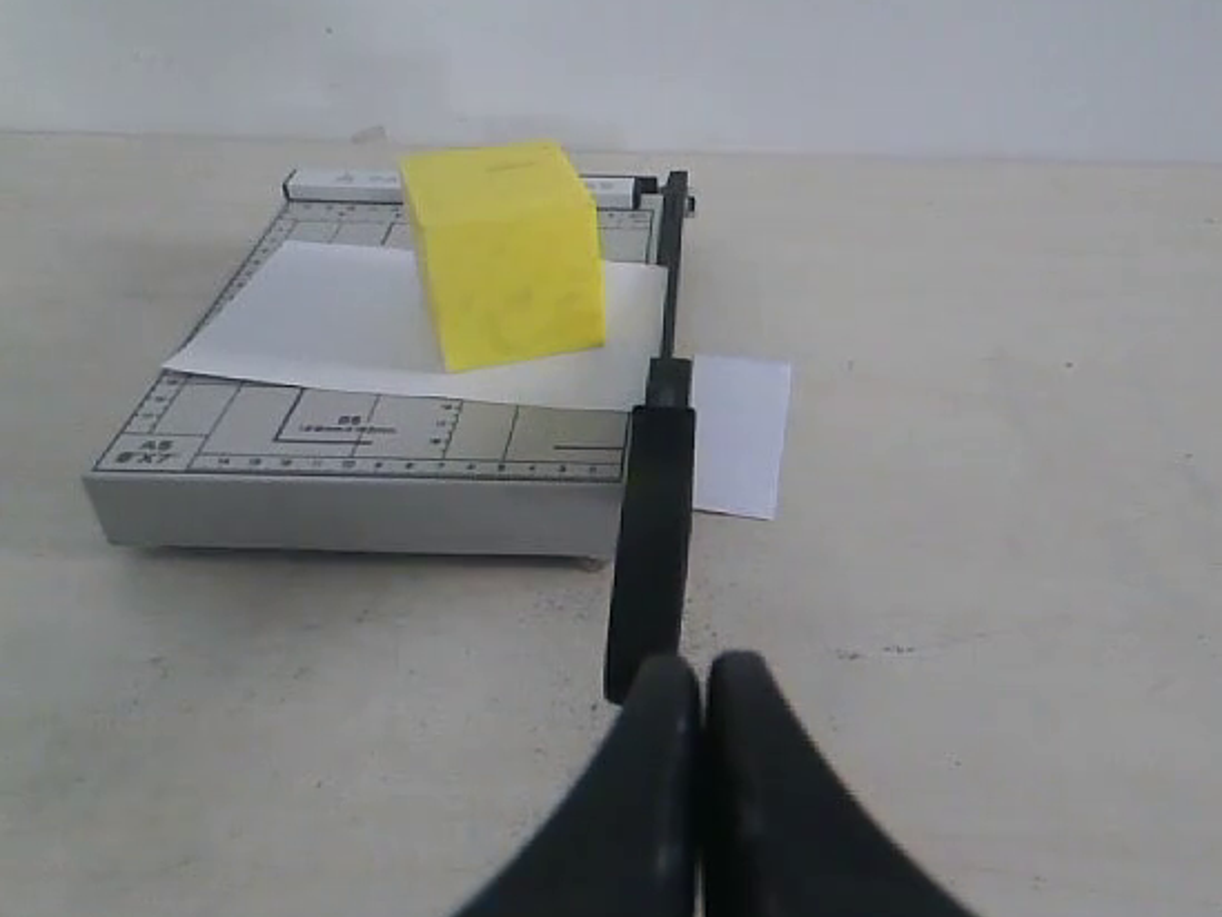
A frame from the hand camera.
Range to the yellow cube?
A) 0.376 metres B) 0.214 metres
A)
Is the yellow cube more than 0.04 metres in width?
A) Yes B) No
A)
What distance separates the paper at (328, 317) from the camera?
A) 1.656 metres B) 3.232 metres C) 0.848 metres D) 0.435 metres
D)
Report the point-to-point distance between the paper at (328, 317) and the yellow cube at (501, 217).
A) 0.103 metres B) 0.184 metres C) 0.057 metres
A)
